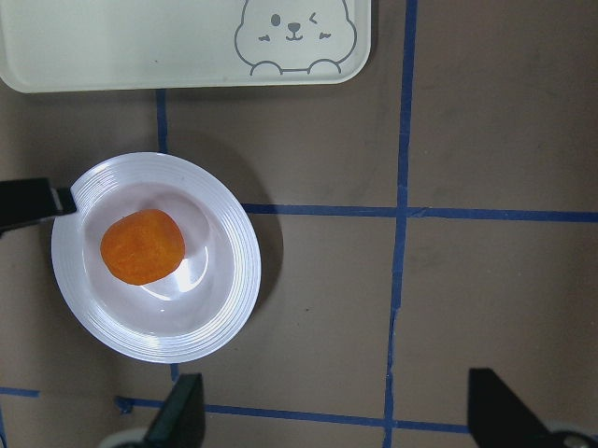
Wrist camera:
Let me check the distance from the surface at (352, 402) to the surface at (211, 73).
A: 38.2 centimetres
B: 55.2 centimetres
A
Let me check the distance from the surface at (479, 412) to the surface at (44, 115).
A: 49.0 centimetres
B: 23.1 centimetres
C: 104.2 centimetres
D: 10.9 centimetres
A
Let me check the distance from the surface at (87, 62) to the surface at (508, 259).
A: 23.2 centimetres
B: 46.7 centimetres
B
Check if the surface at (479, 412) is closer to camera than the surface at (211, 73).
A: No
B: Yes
B
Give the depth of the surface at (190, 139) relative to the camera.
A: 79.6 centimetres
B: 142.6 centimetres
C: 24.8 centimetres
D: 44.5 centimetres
D
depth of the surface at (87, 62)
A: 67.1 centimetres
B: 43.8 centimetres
B
